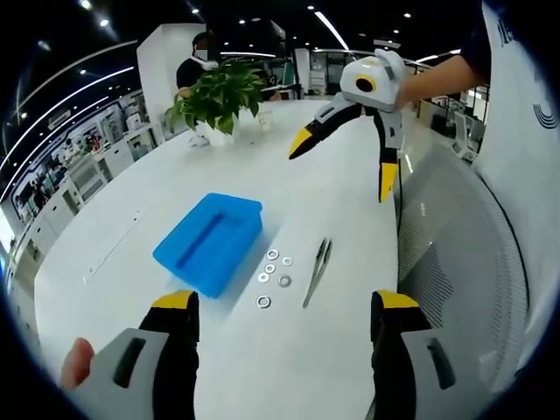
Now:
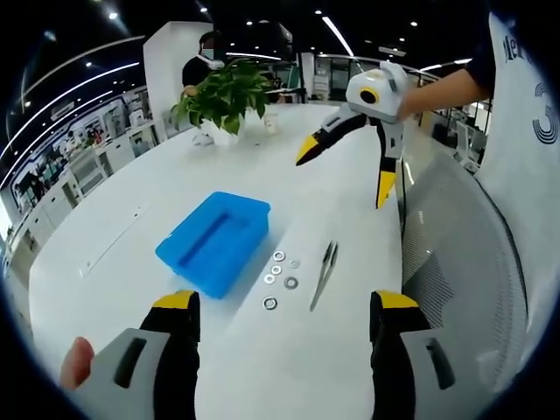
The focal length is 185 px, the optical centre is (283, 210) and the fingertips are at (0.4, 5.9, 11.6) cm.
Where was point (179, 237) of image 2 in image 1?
[176, 239]
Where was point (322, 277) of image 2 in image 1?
[315, 274]
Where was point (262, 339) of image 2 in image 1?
[257, 337]
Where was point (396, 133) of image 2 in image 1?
[395, 122]
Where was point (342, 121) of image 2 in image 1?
[336, 111]
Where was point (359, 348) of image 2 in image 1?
[355, 345]
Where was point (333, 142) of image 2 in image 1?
[328, 133]
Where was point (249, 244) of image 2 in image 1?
[243, 243]
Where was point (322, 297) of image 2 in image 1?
[316, 294]
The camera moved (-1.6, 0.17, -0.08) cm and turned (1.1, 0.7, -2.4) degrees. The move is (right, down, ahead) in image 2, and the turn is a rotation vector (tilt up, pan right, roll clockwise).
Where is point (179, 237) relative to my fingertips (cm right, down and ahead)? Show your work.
In image 1: (176, 239)
Lens distortion: too large to triangulate
Depth by eye ≈ 26.8 cm
Right of the camera ≈ -17.0 cm
Down from the camera ≈ 4.5 cm
Offset = (right, down, depth) - fingertips = (-17.0, 4.5, 26.8) - (0.4, 5.9, 11.6) = (-17.4, -1.4, 15.2) cm
Between the fingers? no
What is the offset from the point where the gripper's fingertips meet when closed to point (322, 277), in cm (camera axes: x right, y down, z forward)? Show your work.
In image 1: (315, 274)
Lens distortion: small
With the camera's turn undone = (315, 274) rotated by (-1.1, -0.7, 2.4) degrees = (310, 279)
Shift in x = 310 - 322 = -12 px
Pixels from centre = 310 - 283 = 27 px
Depth = (focal length * move right - pixels from centre * move ahead) / shift = (185 * (-1.6) - 27 * (-0.08)) / (-12) = (-296 - (-2.16)) / (-12) = -293.84 / (-12) = 24.5 cm
Right of the camera ≈ 5.6 cm
Down from the camera ≈ 9.6 cm
Offset = (right, down, depth) - fingertips = (5.6, 9.6, 24.5) - (0.4, 5.9, 11.6) = (5.2, 3.7, 12.9) cm
Between the fingers? no
